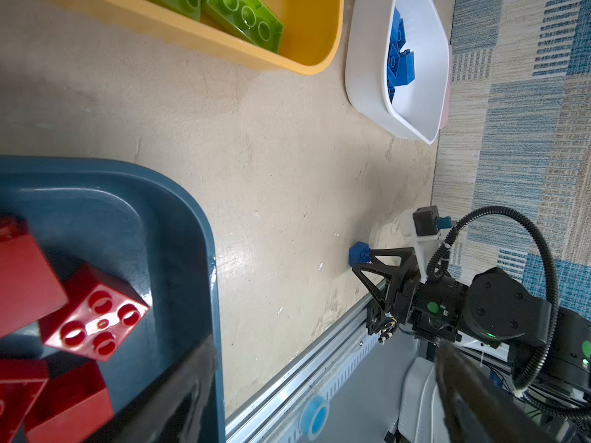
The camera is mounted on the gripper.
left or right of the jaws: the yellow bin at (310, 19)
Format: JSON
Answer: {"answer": "left"}
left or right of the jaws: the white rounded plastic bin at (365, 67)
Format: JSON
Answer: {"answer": "right"}
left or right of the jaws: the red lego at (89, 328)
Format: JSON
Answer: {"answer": "left"}
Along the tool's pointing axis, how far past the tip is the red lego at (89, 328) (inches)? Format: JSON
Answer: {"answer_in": 1.1}
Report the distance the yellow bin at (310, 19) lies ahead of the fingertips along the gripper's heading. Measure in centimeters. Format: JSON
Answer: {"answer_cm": 19.8}
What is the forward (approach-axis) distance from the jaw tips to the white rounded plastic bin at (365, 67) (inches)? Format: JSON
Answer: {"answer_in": 10.7}
